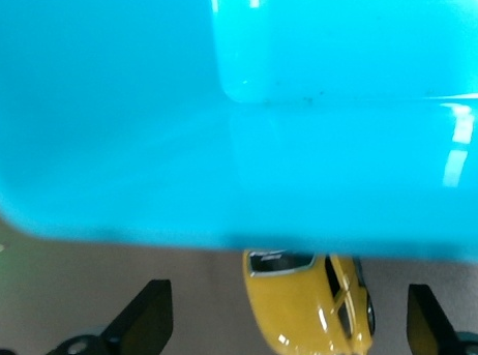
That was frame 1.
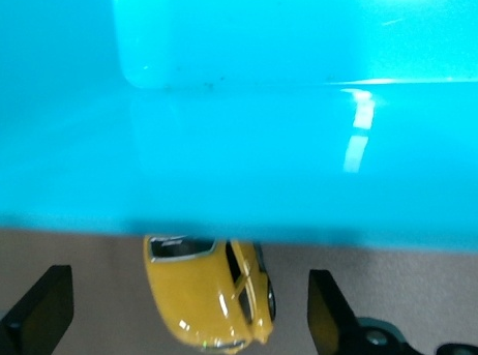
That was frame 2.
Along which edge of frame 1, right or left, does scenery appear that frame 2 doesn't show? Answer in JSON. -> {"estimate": "left"}
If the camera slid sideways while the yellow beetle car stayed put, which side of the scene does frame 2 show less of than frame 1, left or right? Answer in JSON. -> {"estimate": "left"}
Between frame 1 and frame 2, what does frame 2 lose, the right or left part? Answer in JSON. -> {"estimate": "left"}
